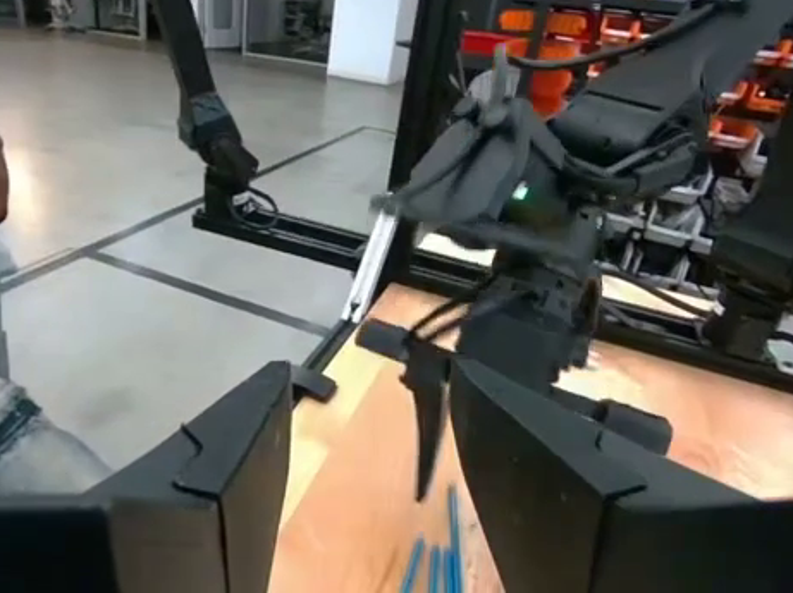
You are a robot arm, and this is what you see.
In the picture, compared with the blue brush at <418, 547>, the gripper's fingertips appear higher.
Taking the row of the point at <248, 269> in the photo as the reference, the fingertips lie below it.
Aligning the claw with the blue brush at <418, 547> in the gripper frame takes 5.3 centimetres to the right and 21.9 centimetres down.
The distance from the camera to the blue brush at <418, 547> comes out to 34.8 centimetres.
